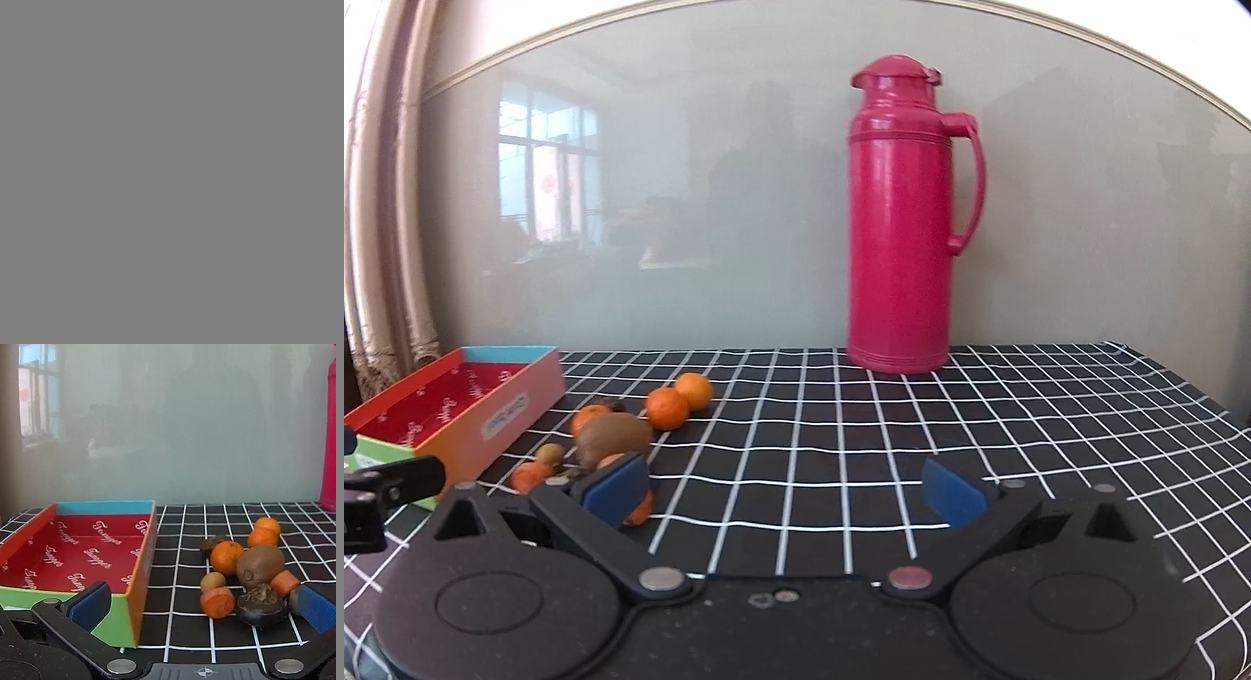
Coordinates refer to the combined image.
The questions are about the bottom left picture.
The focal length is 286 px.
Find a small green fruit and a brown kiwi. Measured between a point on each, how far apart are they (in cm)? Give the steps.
Small green fruit: at (212, 582), depth ≈ 28.6 cm
Brown kiwi: at (260, 565), depth ≈ 28.8 cm
Difference across the image ≈ 5.2 cm
Depth difference = 28.8 − 28.6 = 0.2 cm
Total distance = √(difference across the image² + depth difference²) = √(5.2² + 0.2²) = 5.2 cm
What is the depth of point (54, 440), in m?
0.57
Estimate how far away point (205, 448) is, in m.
0.60
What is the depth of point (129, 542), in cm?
41.2
